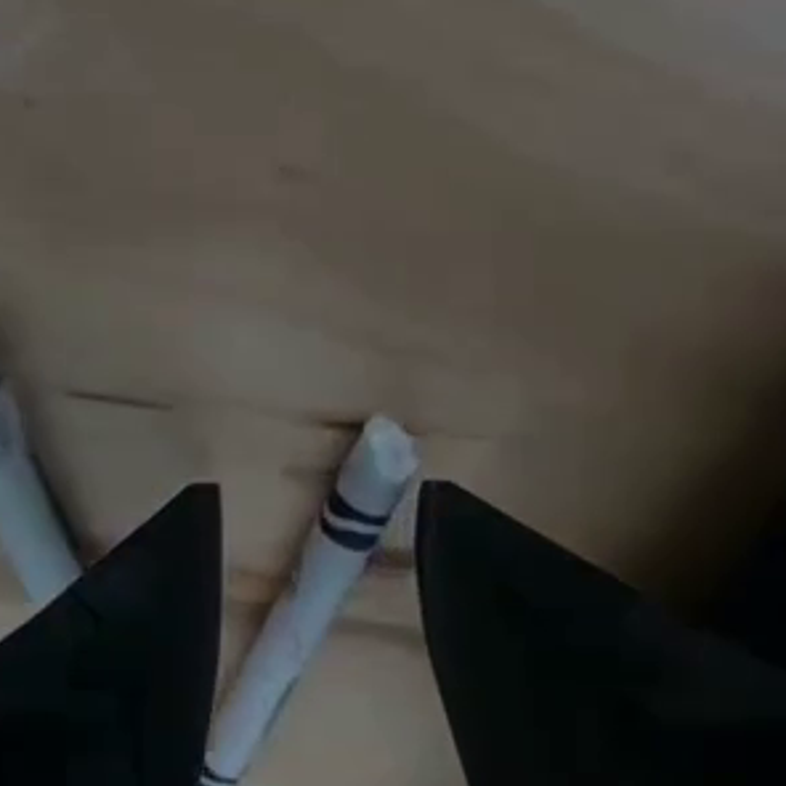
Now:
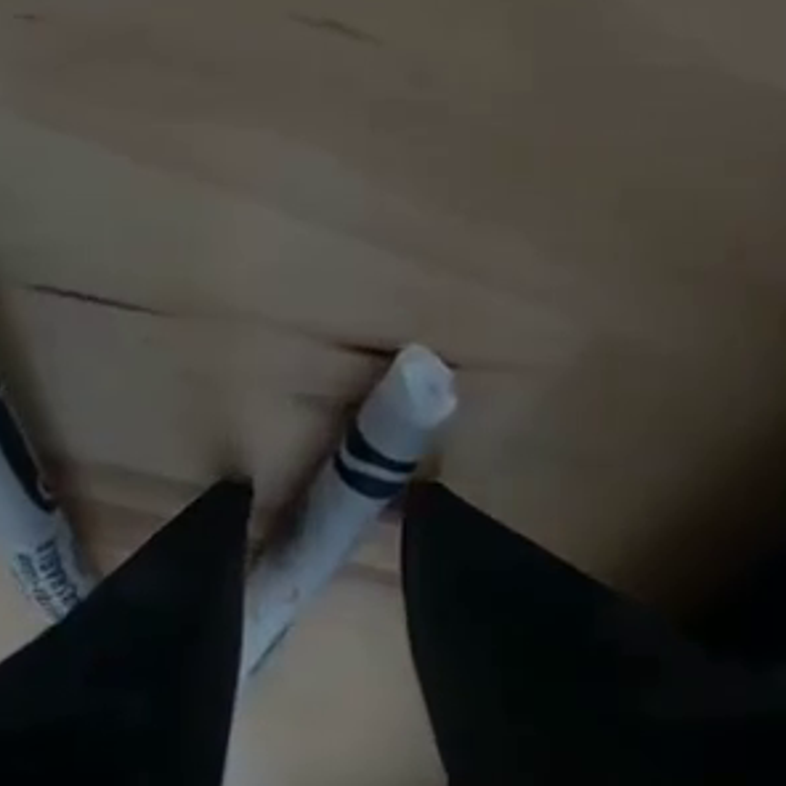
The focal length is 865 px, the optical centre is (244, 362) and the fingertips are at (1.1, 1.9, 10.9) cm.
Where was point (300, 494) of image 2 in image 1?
[295, 557]
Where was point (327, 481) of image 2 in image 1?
[316, 541]
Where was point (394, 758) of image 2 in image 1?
out of view
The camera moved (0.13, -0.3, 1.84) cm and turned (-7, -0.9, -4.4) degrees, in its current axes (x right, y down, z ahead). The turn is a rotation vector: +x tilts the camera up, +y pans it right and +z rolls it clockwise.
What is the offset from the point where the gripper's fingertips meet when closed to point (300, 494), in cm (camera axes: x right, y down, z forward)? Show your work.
In image 1: (295, 557)
Lens distortion: small
With the camera's turn undone = (295, 557) rotated by (7, 0.9, 4.4) degrees = (297, 452)
Disparity in y = 452 - 494 = -42 px
Pixels from centre = 452 - 362 = 90 px
Depth = (focal length * move down - pixels from centre * move ahead) / disparity = (865 * (-0.3) - 90 * 1.84) / (-42) = (-259.5 - 165.6) / (-42) = -425.1 / (-42) = 10.1 cm
Right of the camera = (x - centre x) * depth / focal length = (300 - 244) * 10.1 / 865 = 0.7 cm
Down from the camera = (y - centre y) * depth / focal length = (494 - 362) * 10.1 / 865 = 1.5 cm
Offset = (right, down, depth) - fingertips = (0.7, 1.5, 10.1) - (1.1, 1.9, 10.9) = (-0.4, -0.4, -0.8) cm
If I closed now, would that point be between the fingertips? yes
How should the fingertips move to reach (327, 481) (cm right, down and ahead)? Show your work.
In image 1: (316, 541)
Lens distortion: small
With the camera's turn undone = (316, 541) rotated by (7, 0.9, 4.4) degrees = (319, 439)
Disparity in y = 439 - 481 = -42 px
Pixels from centre = 439 - 362 = 77 px
Depth = (focal length * move down - pixels from centre * move ahead) / disparity = (865 * (-0.3) - 77 * 1.84) / (-42) = (-259.5 - 141.68) / (-42) = -401.18 / (-42) = 9.6 cm
Right of the camera = (x - centre x) * depth / focal length = (327 - 244) * 9.6 / 865 = 0.9 cm
Down from the camera = (y - centre y) * depth / focal length = (481 - 362) * 9.6 / 865 = 1.3 cm
Offset = (right, down, depth) - fingertips = (0.9, 1.3, 9.6) - (1.1, 1.9, 10.9) = (-0.2, -0.6, -1.3) cm
If I closed now, would that point be between the fingertips? yes
